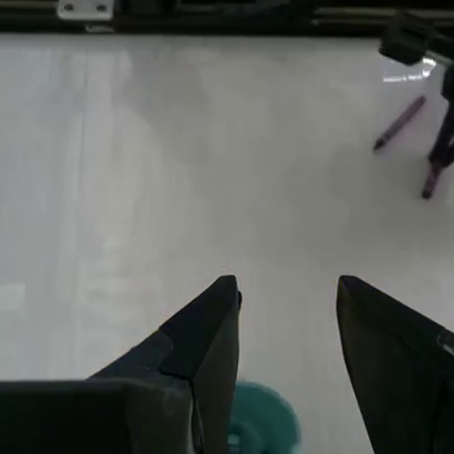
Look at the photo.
Before grasping, in my camera's picture, do I need to go up or down to point straight at the teal basket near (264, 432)?
[a] up [b] down
Answer: b
How far must the end effector move forward until its tips are level with the teal basket?
[a] 9.2 cm [b] 14.0 cm
Answer: a
